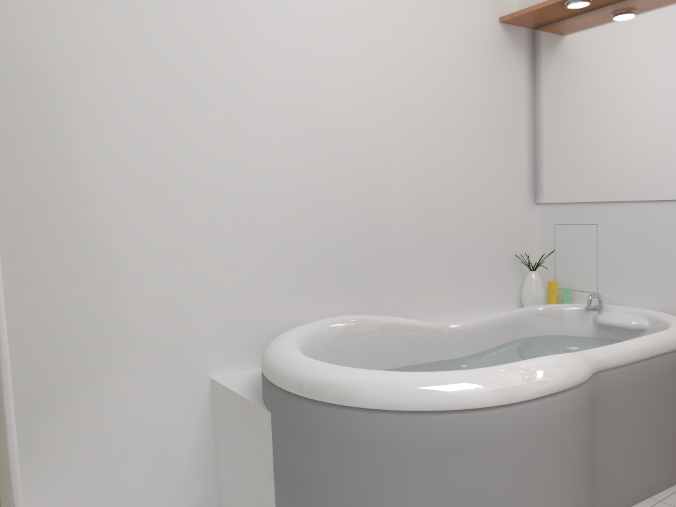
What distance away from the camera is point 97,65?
181cm

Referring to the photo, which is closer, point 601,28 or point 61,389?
point 61,389

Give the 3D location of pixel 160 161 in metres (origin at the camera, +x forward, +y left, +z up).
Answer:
(1.94, 0.59, 0.30)

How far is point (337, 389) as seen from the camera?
1.48 m

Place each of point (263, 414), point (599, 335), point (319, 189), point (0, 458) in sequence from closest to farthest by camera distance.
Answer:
1. point (0, 458)
2. point (263, 414)
3. point (319, 189)
4. point (599, 335)

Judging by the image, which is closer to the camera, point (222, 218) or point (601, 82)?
point (222, 218)

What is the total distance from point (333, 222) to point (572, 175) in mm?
1309

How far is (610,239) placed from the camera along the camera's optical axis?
275 cm

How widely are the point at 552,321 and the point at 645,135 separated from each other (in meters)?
0.92

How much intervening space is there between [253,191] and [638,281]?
178cm

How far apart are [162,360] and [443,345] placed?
1.09m

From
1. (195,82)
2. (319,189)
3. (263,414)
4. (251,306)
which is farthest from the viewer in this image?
(319,189)

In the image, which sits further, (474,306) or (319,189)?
(474,306)

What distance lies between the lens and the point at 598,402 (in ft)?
6.18

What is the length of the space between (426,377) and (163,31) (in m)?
1.39

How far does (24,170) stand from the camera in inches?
67.5

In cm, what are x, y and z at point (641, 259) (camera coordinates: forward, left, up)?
(263, -136, -3)

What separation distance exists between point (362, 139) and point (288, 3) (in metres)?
0.59

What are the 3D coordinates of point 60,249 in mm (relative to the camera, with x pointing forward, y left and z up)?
(1780, 844, 13)

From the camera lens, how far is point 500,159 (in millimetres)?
2888

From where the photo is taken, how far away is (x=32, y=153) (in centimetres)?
172

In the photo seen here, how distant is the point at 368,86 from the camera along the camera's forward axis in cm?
241

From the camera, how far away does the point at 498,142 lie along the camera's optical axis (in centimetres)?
287
